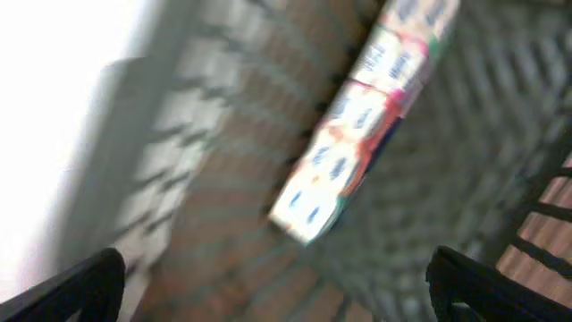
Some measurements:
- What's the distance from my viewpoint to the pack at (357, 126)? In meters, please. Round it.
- 0.28 m
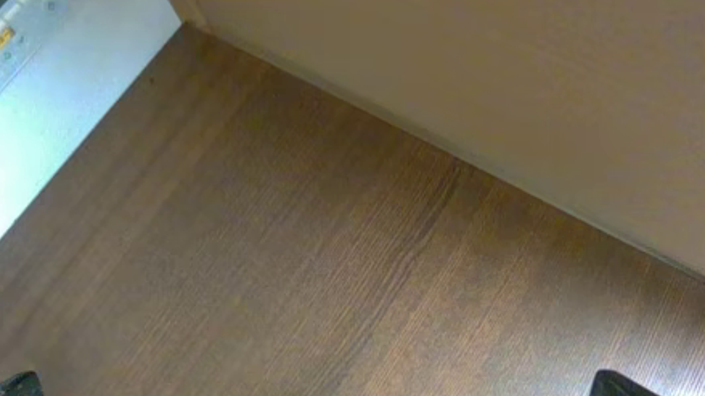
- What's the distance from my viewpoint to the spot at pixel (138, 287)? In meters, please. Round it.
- 0.54 m
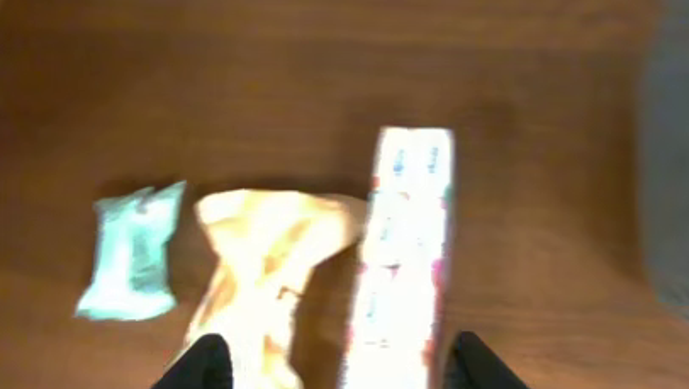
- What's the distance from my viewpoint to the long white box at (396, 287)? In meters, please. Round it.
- 0.39 m
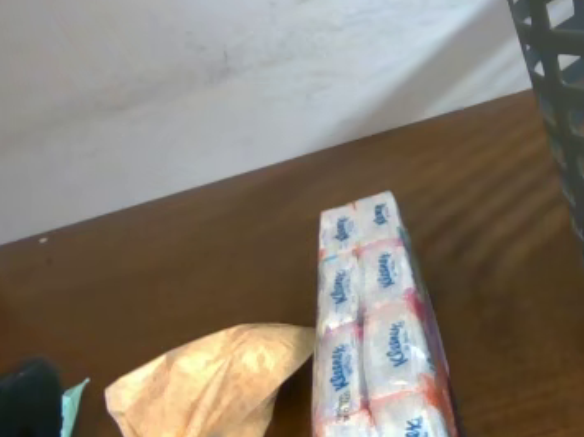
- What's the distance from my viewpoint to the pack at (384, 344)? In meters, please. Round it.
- 0.24 m
